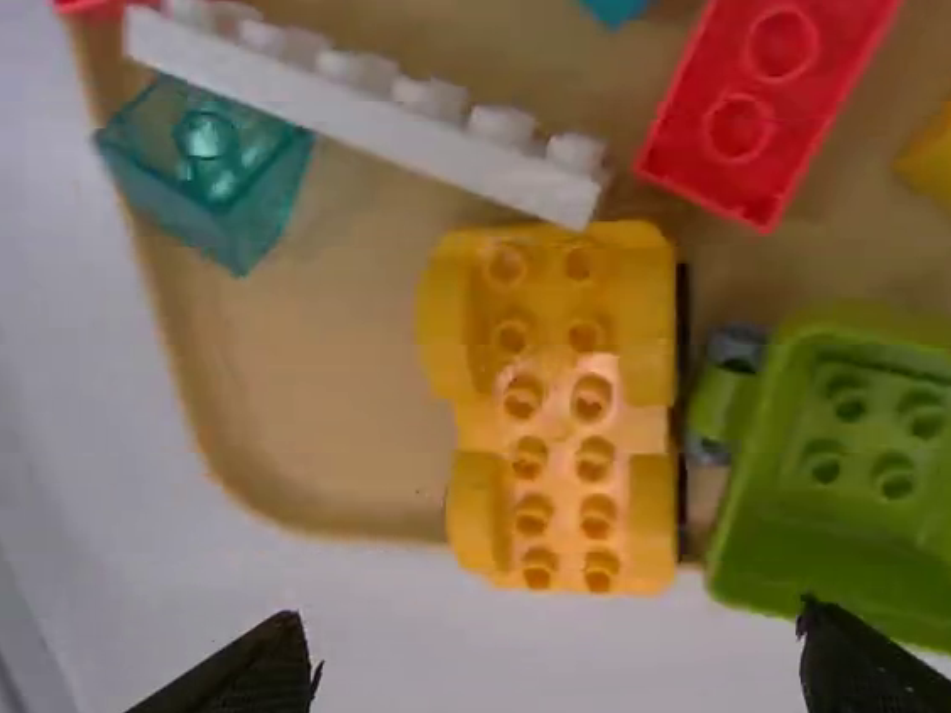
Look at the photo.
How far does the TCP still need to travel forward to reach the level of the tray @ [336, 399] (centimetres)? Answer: 10.2
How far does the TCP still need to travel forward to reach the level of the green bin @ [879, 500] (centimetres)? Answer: 4.9
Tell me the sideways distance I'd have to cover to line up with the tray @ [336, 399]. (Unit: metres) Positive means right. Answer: -0.063
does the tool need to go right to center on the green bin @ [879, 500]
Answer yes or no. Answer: Yes
